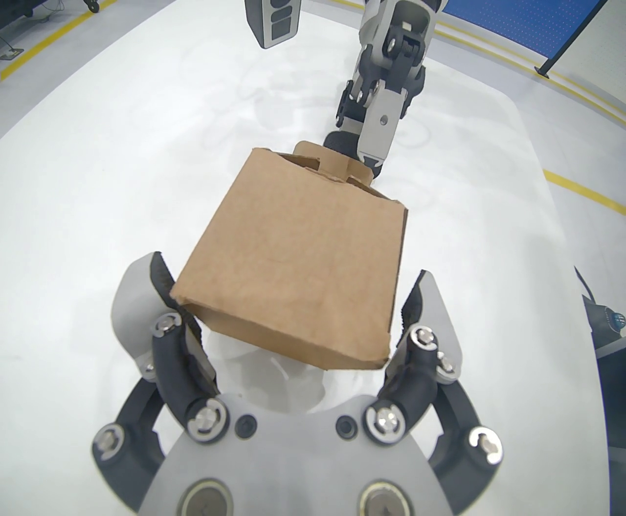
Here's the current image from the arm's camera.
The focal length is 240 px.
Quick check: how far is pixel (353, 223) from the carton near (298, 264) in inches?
1.3
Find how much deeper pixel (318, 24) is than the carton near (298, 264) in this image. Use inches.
10.5
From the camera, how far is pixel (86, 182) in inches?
7.0
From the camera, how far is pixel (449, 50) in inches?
74.4
